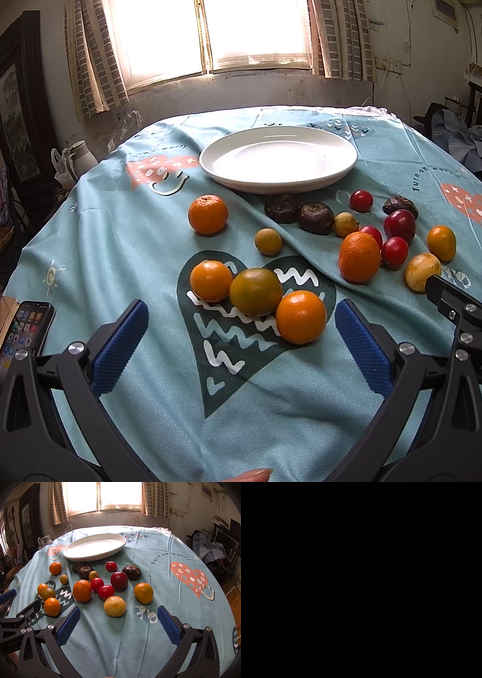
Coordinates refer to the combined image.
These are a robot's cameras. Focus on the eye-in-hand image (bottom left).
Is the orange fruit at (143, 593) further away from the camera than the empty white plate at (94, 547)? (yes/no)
No
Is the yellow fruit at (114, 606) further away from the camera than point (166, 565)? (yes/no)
No
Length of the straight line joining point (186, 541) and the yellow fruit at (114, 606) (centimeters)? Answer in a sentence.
The segment joining point (186, 541) and the yellow fruit at (114, 606) has a length of 144.3 centimeters.
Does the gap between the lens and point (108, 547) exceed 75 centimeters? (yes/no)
No
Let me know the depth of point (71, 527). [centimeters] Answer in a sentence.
The distance between the lens and point (71, 527) is 101.1 centimeters.
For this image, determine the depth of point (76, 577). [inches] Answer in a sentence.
The depth of point (76, 577) is 9.5 inches.
